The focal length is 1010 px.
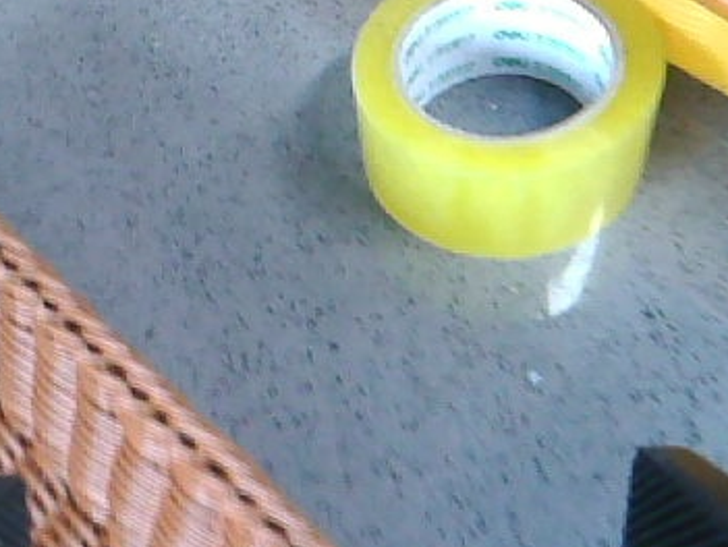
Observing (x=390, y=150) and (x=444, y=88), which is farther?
(x=444, y=88)

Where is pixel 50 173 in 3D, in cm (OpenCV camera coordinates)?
(-12.9, -4.1, 41.7)

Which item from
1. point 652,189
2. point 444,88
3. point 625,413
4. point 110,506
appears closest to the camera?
point 110,506

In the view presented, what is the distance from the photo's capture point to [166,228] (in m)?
0.397

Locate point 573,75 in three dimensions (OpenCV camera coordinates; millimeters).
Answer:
(83, -79, 406)

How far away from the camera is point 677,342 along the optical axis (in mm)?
348

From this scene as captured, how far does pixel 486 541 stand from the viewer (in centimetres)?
31.8

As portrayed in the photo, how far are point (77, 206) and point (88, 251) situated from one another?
0.079ft

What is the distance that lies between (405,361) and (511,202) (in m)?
0.066

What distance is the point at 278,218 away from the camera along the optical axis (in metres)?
0.395

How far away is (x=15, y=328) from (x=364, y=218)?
0.137 metres

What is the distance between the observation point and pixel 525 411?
13.39 inches

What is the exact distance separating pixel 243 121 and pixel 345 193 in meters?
0.060

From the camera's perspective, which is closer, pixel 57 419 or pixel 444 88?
pixel 57 419

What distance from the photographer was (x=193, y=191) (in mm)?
406

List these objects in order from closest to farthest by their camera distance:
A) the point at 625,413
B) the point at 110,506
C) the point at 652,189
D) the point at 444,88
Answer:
the point at 110,506 < the point at 625,413 < the point at 652,189 < the point at 444,88

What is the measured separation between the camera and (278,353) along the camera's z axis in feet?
1.185

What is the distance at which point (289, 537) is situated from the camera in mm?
257

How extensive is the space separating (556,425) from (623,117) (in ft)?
0.348

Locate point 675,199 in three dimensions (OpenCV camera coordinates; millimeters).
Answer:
(116, -27, 380)

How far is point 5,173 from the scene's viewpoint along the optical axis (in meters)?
0.419

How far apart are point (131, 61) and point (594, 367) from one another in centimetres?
24.4

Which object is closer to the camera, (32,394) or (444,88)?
(32,394)
